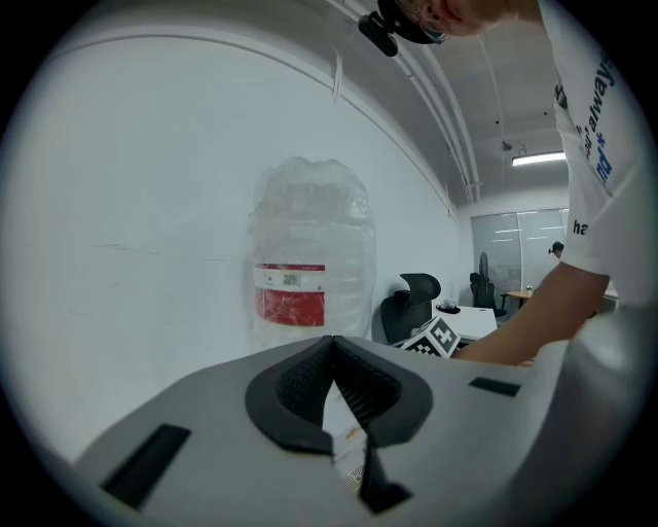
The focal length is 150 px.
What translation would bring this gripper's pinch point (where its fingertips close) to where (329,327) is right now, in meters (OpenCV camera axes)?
(-0.007, 0.045, 0.107)

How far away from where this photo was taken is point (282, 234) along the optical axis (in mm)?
210

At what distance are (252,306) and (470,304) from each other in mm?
4065

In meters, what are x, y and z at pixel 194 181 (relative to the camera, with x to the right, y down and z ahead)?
(-0.317, -0.188, 0.274)

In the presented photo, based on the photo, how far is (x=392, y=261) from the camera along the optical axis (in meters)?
0.773

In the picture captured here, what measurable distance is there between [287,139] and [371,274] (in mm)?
505

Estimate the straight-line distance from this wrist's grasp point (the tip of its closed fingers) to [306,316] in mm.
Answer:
108

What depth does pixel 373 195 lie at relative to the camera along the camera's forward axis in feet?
2.305

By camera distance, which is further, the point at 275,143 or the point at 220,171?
the point at 275,143

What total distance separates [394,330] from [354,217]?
0.583m

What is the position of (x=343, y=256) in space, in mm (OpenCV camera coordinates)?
(22, -6, 225)

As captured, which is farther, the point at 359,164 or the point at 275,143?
the point at 359,164

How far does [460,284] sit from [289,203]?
11.839ft

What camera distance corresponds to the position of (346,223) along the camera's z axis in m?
0.222

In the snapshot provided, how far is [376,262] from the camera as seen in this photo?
0.686 meters

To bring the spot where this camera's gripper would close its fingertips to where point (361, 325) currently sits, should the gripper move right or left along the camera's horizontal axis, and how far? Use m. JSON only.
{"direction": "right", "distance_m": 0.048}

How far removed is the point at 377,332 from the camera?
672 mm

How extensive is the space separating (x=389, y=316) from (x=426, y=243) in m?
0.857

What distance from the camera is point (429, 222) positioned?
1.251 metres

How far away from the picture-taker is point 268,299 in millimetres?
219

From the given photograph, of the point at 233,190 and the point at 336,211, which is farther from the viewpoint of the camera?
the point at 233,190

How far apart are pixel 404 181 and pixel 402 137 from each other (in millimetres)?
531

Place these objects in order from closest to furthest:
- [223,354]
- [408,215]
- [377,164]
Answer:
[223,354] < [377,164] < [408,215]

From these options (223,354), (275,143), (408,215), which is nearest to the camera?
(223,354)

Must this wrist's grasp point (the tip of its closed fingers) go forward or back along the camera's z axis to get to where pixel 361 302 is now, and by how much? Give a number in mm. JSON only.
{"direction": "forward", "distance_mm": 138}

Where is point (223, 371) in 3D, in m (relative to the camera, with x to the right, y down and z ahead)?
(-0.051, 0.054, 0.057)

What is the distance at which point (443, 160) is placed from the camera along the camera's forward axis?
194.1 centimetres
